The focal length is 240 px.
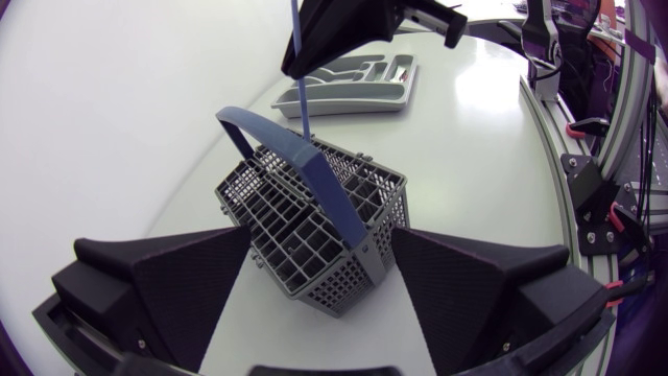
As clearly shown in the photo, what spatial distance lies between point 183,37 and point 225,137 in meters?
0.384

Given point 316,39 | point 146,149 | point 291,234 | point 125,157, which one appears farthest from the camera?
point 146,149

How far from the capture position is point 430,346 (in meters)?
0.061

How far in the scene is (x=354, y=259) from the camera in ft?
0.659

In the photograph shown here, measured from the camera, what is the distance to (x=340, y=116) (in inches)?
21.94

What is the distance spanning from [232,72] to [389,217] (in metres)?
0.808

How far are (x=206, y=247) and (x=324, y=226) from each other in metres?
0.151

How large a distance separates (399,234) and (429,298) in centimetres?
3.6

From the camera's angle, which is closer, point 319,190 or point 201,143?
point 319,190

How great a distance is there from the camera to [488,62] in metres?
0.513

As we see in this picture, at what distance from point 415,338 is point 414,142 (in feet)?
1.056

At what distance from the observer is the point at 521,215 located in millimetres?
234

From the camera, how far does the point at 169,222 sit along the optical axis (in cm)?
51.9

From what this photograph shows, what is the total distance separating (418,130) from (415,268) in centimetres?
39.1

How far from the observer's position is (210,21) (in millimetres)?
658

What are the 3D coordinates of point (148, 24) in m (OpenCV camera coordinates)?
(-0.530, -0.440, 0.463)

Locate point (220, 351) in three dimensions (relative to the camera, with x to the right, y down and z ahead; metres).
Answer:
(-0.153, 0.268, 0.249)

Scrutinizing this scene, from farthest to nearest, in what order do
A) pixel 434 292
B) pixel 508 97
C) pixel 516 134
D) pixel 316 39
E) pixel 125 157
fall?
pixel 125 157
pixel 508 97
pixel 516 134
pixel 316 39
pixel 434 292

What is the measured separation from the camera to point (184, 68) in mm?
611

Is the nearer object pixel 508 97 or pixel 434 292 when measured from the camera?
pixel 434 292

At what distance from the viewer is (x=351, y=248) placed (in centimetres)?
18.5

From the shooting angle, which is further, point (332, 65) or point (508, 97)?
point (332, 65)

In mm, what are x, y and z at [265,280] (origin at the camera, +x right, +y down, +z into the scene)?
(-88, 165, 320)
